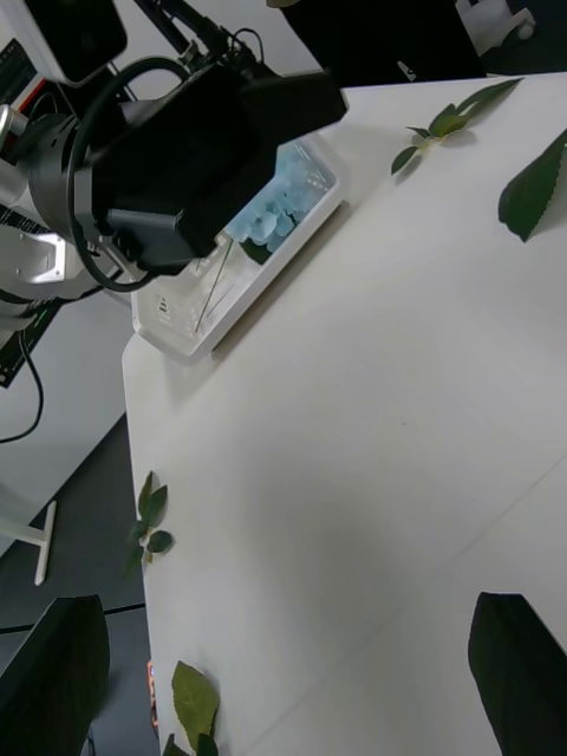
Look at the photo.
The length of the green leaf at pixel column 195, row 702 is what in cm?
6.6 cm
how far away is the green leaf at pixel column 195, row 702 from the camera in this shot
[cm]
39.9 cm
